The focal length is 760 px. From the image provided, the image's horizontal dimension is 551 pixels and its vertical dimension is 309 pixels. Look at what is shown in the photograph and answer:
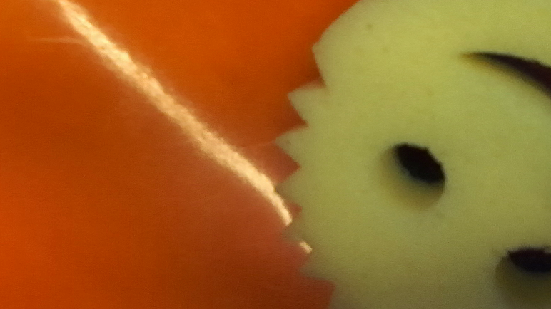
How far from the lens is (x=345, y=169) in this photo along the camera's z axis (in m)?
0.176

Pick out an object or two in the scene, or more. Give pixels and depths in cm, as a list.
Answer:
- sponge [467, 196]: 16.3 cm
- orange plate [39, 248]: 23.0 cm

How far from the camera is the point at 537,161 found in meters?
0.153

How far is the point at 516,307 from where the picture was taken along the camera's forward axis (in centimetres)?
17.0

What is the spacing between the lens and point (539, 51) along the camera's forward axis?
0.469ft

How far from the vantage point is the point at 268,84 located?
0.676 feet

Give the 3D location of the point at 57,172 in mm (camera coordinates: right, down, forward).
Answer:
(-58, 5, 221)

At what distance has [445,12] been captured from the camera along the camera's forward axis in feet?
0.486

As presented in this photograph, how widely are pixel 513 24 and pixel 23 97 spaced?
0.432ft

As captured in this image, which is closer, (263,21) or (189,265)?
(263,21)

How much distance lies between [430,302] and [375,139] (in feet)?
0.143

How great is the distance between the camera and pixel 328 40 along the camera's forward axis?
0.541 ft

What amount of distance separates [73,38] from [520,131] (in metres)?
0.118

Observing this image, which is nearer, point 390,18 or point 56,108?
point 390,18

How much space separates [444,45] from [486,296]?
6.1 cm

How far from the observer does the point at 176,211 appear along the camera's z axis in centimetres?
22.2

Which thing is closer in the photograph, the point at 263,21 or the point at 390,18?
the point at 390,18

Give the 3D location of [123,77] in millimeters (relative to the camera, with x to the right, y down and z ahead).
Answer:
(-39, -20, 210)
